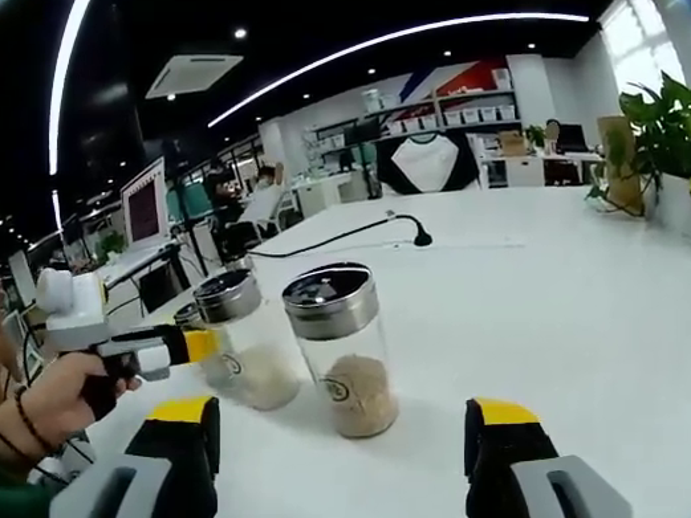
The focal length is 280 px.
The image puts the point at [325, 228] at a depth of 86.0 cm.
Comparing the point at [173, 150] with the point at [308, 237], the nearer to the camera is the point at [308, 237].
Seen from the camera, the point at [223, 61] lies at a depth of 228.2 cm.
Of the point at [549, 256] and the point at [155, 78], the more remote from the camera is the point at [155, 78].
